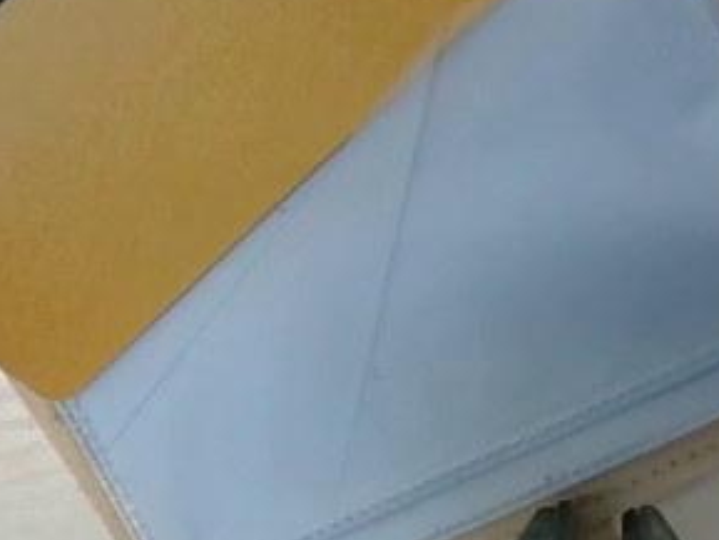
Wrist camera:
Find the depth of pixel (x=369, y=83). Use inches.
Approx. 5.3 inches

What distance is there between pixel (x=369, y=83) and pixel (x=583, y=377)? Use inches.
Approx. 1.8 inches

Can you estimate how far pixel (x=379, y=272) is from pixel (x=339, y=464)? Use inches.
Approx. 1.0 inches

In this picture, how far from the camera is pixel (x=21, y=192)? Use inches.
Approx. 5.3 inches

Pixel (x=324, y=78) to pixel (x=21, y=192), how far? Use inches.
Approx. 1.4 inches

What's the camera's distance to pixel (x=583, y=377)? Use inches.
Approx. 5.4 inches

